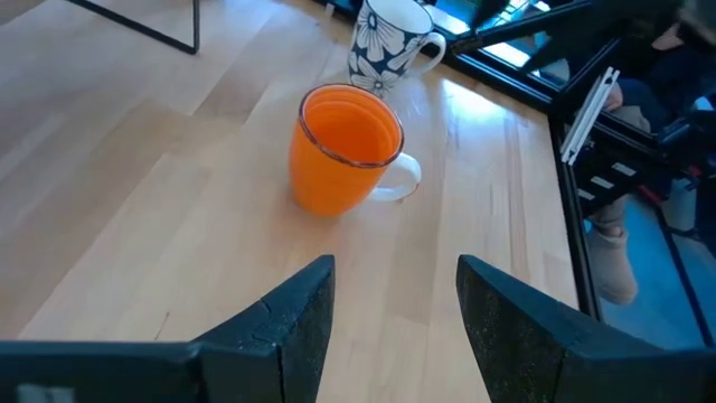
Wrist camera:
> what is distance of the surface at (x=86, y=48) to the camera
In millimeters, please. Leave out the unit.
364
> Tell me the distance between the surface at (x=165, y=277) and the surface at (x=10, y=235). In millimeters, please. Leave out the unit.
106
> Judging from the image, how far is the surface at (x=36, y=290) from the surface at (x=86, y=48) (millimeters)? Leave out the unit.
255
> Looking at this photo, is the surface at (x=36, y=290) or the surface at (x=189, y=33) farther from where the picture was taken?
surface at (x=189, y=33)
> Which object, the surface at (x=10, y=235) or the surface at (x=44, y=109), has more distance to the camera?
surface at (x=44, y=109)
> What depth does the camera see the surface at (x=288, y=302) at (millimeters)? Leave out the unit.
73
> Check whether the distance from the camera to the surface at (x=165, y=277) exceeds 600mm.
No.
